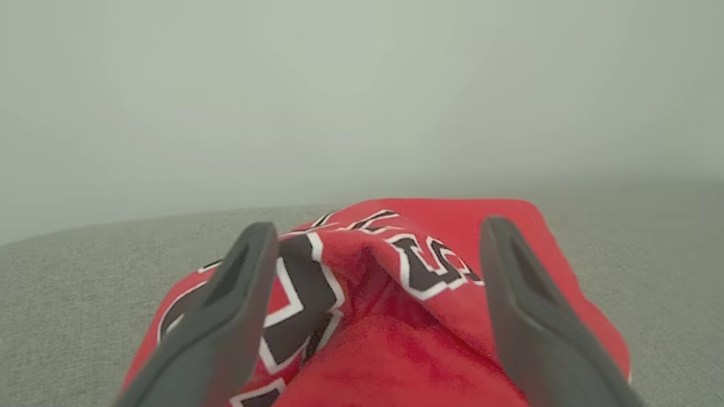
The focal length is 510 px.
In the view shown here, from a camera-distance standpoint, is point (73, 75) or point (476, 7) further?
point (476, 7)

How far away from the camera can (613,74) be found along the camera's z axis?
0.592 metres

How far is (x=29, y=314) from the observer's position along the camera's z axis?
0.896ft

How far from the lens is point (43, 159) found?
1.507 ft

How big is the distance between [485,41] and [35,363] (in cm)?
46.4

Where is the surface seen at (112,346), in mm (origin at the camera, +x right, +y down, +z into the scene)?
(-124, 70, 254)

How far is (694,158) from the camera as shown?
0.692m

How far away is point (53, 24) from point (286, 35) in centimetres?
18.4

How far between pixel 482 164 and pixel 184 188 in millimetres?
349

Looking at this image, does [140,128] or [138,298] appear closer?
[138,298]

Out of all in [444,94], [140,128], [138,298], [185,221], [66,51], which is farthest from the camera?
[444,94]

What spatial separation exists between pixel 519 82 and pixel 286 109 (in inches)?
10.32

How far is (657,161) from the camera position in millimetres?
695

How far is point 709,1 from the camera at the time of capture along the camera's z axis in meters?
0.542

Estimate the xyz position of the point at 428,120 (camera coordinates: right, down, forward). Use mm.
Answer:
(71, -94, 565)

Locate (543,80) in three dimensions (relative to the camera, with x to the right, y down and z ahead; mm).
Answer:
(204, -141, 573)

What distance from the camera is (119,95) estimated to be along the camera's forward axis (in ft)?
1.458

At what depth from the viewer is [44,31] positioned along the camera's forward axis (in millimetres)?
396

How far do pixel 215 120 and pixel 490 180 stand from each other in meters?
0.344

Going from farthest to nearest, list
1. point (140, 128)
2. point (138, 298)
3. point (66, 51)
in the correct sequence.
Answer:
point (140, 128), point (66, 51), point (138, 298)

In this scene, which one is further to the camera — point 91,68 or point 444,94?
point 444,94

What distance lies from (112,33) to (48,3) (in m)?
0.048

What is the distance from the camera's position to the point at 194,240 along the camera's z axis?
0.334 m
